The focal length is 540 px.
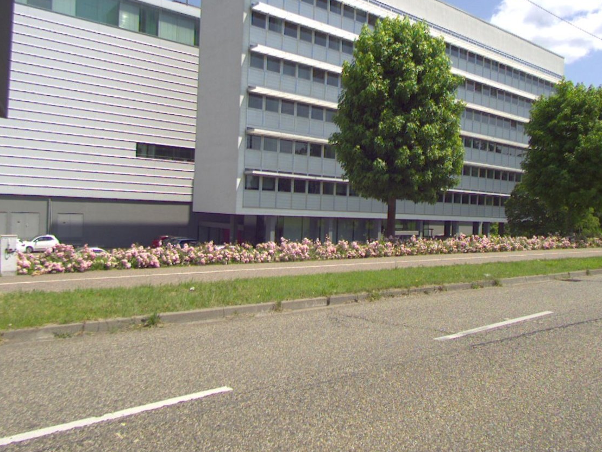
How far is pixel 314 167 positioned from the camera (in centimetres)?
5085

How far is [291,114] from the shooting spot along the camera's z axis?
48.8 m

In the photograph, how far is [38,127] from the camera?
50507 mm

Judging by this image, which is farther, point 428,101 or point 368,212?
point 368,212

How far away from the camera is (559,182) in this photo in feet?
84.3

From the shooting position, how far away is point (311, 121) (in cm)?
5025

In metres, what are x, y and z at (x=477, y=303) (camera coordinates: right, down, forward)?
(2.97, 1.25, 9.18)

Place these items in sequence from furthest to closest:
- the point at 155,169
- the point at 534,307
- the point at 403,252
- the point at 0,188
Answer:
1. the point at 155,169
2. the point at 0,188
3. the point at 403,252
4. the point at 534,307

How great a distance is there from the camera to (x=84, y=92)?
5310 cm

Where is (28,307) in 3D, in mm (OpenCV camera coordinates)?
(-3739, 1069, 7339)

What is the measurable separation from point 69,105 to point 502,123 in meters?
53.0

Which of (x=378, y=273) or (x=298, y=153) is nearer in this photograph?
(x=378, y=273)

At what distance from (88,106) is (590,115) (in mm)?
45349

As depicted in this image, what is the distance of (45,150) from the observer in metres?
51.0

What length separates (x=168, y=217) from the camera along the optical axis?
5993 cm

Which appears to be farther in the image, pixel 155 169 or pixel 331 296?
pixel 155 169

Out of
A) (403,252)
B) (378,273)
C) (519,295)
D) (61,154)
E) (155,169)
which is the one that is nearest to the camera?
(519,295)

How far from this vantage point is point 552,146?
25.8m

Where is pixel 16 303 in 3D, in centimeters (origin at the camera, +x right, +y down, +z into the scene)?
(-404, 105, 758)

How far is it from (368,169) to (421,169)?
1.78 metres

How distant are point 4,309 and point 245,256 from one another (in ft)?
25.8

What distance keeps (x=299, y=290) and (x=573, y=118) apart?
21.3 m

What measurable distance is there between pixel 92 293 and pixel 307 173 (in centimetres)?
4234
